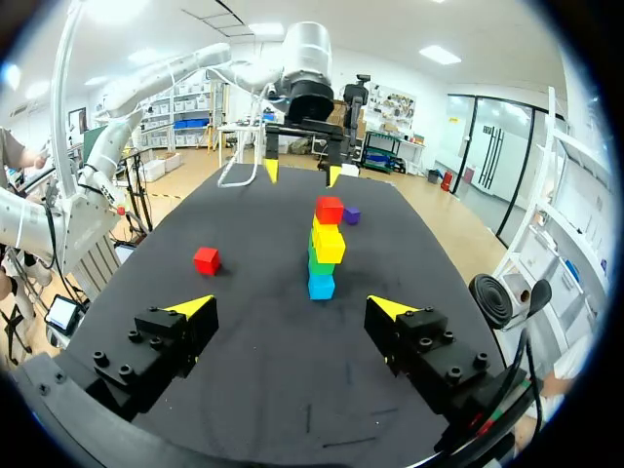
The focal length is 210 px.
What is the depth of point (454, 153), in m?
3.503
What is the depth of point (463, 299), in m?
0.284
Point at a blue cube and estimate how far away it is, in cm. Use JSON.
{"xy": [322, 285], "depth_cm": 27.3}
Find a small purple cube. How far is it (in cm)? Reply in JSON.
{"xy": [352, 214], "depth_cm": 45.9}
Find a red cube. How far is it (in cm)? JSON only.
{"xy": [207, 260], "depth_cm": 28.2}
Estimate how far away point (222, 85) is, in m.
3.441
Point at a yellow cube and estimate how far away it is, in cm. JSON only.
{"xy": [330, 248], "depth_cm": 25.3}
